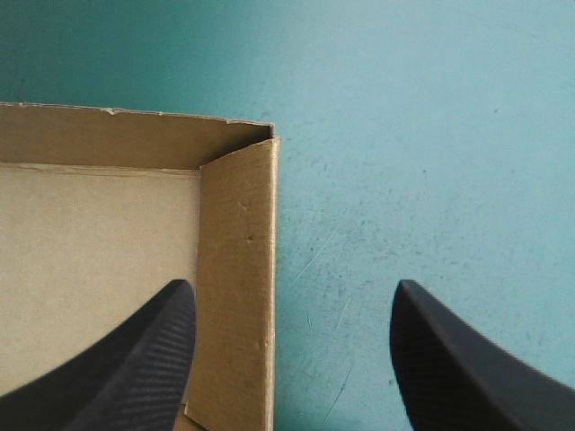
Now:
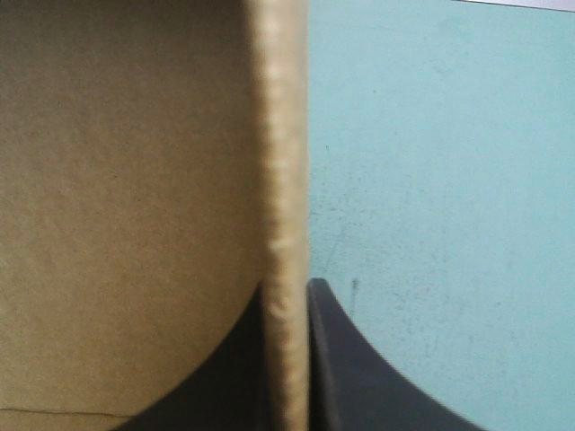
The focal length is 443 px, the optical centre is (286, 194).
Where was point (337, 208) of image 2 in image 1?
[423, 253]
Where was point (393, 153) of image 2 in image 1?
[503, 196]
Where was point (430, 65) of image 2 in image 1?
[570, 89]
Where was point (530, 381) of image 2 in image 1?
out of view
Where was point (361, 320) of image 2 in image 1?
hidden
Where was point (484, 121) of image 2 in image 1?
out of view
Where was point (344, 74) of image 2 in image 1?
[461, 77]
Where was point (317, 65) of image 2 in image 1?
[429, 59]
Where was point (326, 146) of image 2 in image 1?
[423, 169]
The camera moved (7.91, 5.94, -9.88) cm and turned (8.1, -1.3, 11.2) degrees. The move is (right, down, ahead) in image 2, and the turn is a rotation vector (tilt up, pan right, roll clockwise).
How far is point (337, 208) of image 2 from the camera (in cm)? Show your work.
Same point in image 1: (423, 253)
Lens distortion: small
With the camera's turn undone = (423, 253) rotated by (-8.1, 1.3, -11.2) degrees = (453, 289)
Disparity in x = 453 - 337 = 116 px
Pixels from centre = 453 - 286 = 167 px
Depth = (focal length · move right - pixels from centre · move ahead) / disparity = (443 · 7.91 - 167 · (-9.88)) / 116 = (3504.13 - (-1649.96)) / 116 = 5154.09 / 116 = 44.4 cm
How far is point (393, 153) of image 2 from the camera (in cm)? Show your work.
Same point in image 1: (503, 196)
Lens distortion: small
With the camera's turn undone = (503, 196) rotated by (-8.1, 1.3, -11.2) degrees = (519, 215)
Disparity in x = 519 - 393 = 126 px
Pixels from centre = 519 - 286 = 233 px
Depth = (focal length · move right - pixels from centre · move ahead) / disparity = (443 · 7.91 - 233 · (-9.88)) / 126 = (3504.13 - (-2302.04)) / 126 = 5806.17 / 126 = 46.1 cm
